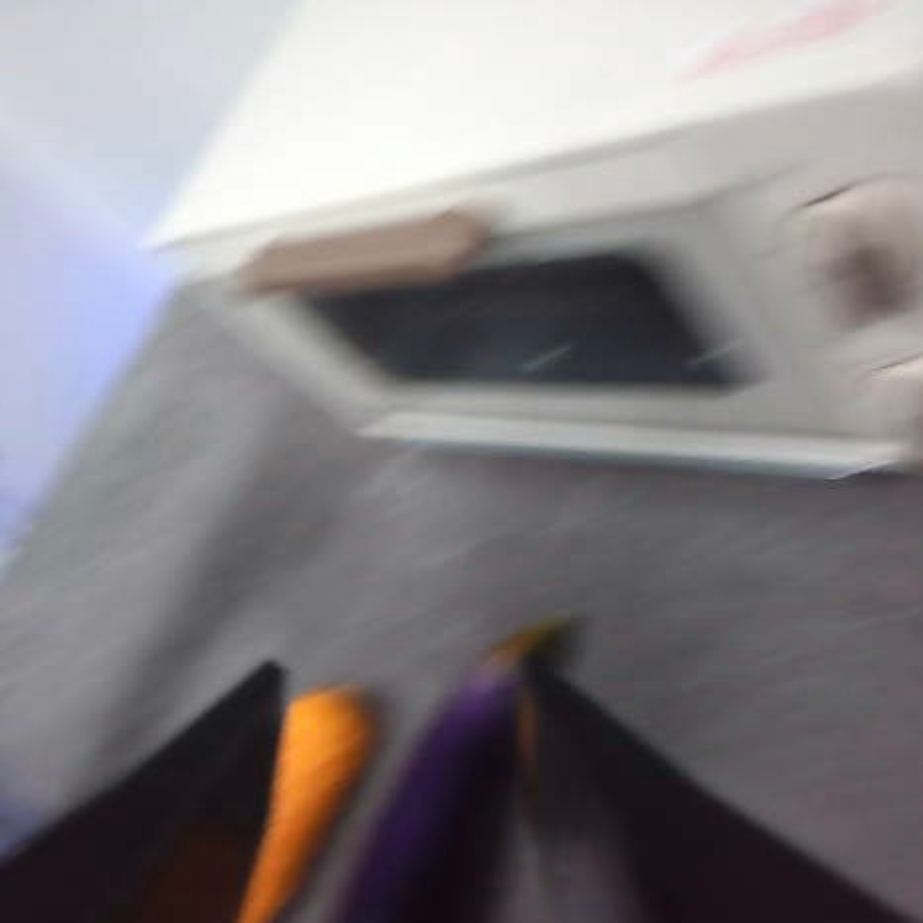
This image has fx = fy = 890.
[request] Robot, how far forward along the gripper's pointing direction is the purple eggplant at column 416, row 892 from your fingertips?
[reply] About 172 mm.
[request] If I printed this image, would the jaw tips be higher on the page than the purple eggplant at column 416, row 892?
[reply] Yes.
